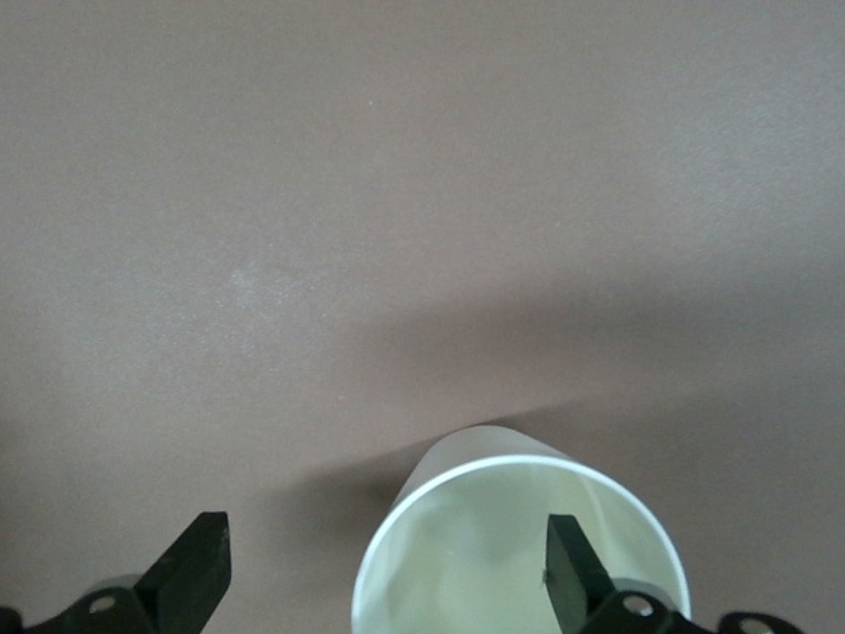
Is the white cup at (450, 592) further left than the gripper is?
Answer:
Nope
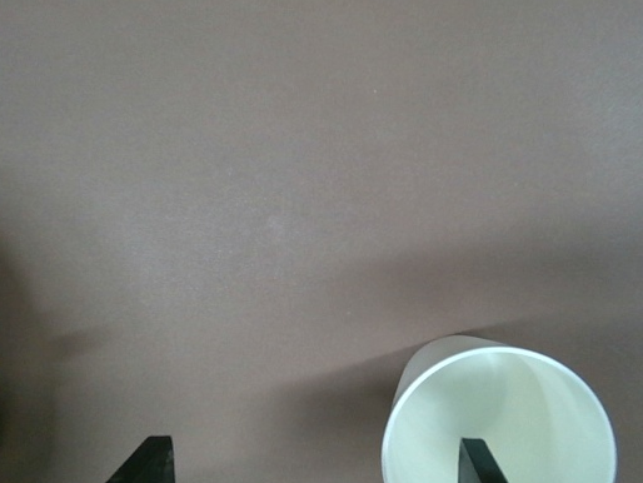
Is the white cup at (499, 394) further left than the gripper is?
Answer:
Nope
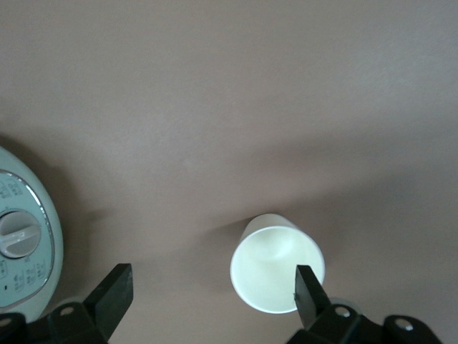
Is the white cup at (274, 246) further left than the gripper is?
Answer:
Nope
